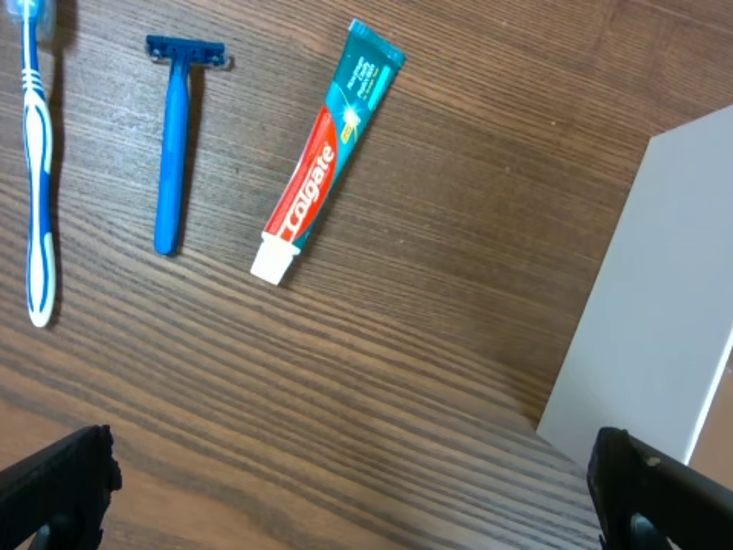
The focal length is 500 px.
The distance from the fingertips to the blue razor at (190, 52) is 0.234 m.
Measured from the fingertips, the blue-and-white toothbrush is 0.247 m away.
The in-plane displacement between the gripper axis and the toothpaste tube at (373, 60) amounts to 0.010 m right and 0.060 m up.
